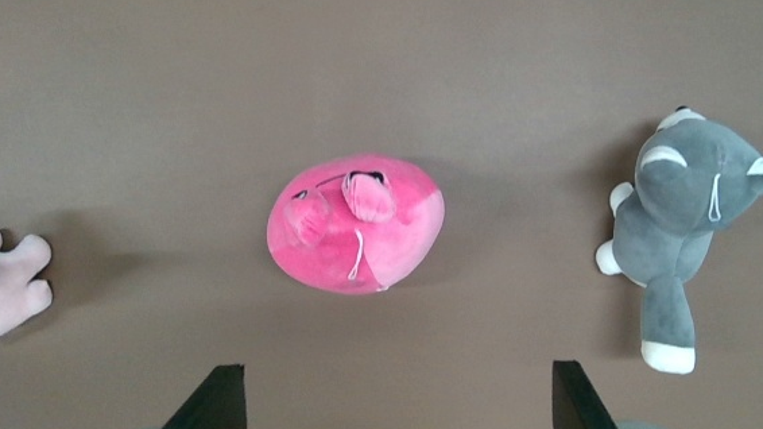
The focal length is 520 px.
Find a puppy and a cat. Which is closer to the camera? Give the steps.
Puppy: pixel (19, 278), depth ~ 59.5 cm
Cat: pixel (686, 221), depth ~ 50.7 cm
Depths: 50.7 < 59.5
Answer: cat
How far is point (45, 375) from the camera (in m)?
0.642
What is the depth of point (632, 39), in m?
0.631
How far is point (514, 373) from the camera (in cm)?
64.2
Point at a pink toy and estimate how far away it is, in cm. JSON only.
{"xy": [356, 224], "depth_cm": 48.1}
